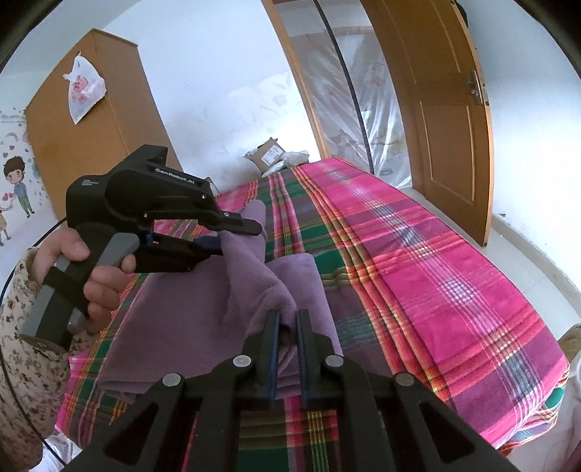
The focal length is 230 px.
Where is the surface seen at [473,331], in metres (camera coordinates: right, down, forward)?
(0.136, 0.066, 0.118)

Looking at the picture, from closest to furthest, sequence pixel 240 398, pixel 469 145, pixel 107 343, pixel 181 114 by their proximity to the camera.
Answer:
pixel 240 398 → pixel 107 343 → pixel 469 145 → pixel 181 114

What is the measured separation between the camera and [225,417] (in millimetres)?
45

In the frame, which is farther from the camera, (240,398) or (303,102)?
(303,102)

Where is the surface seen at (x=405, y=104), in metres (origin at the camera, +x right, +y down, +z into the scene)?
(0.918, -1.078, 1.454)

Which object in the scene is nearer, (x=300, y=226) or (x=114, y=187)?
(x=114, y=187)

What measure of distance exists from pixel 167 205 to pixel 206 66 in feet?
5.268

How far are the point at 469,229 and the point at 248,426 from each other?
1.594 meters

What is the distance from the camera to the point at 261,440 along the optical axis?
0.336 feet

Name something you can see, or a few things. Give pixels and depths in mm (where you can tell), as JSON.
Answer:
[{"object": "pink-and-green plaid bed cover", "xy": [420, 263], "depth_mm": 200}, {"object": "soft purple fleece garment", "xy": [215, 314]}]

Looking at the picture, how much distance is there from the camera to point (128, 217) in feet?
0.418

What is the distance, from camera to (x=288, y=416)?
116 millimetres

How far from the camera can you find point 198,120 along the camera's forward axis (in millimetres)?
1349

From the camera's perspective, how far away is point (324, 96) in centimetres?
157.4

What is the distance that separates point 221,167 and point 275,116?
524 millimetres

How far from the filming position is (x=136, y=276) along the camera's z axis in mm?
409

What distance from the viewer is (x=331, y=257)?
255mm

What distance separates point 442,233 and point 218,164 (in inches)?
60.72
